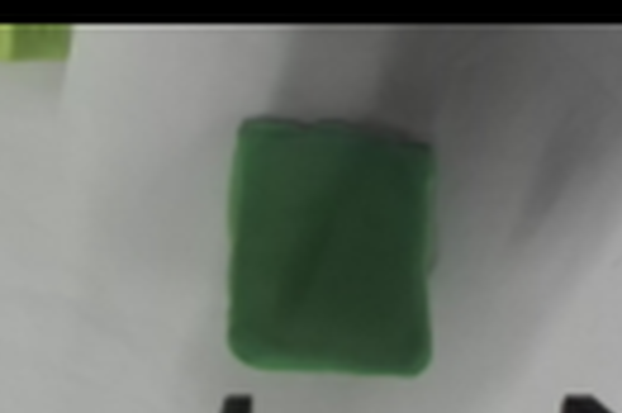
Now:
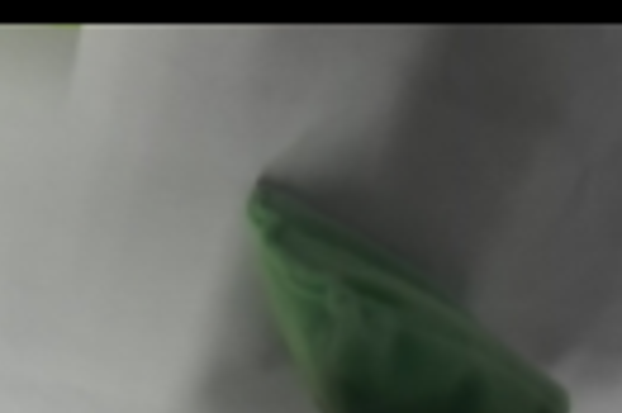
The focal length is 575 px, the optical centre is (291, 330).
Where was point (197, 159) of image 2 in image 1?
[139, 142]
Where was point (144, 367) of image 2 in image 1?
[110, 280]
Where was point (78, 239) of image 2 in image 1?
[65, 193]
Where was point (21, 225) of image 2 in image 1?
[29, 184]
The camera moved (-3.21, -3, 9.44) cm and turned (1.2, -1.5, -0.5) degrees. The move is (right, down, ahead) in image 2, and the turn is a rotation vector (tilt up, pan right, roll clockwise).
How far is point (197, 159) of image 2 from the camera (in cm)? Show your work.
Match in image 1: (139, 142)
Lens distortion: small
Without the rotation = (139, 142) rotated by (-1.2, 1.5, 0.5) degrees = (158, 155)
Disparity in x = 158 - 197 = -39 px
Pixels from centre = 158 - 291 = -133 px
Depth = (focal length × move right - pixels from centre × move ahead) / disparity = (575 × (-3.21) - (-133) × 9.44) / (-39) = (-1845.75 - (-1255.52)) / (-39) = -590.23 / (-39) = 15.1 cm
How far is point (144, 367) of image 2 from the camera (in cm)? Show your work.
Match in image 1: (110, 280)
Lens distortion: small
Without the rotation = (110, 280) rotated by (-1.2, 1.5, 0.5) degrees = (127, 291)
Disparity in y = 291 - 367 = -76 px
Pixels from centre = 291 - 330 = -39 px
Depth = (focal length × move down - pixels from centre × move ahead) / disparity = (575 × (-3) - (-39) × 9.44) / (-76) = (-1725 - (-368.16)) / (-76) = -1356.84 / (-76) = 17.9 cm
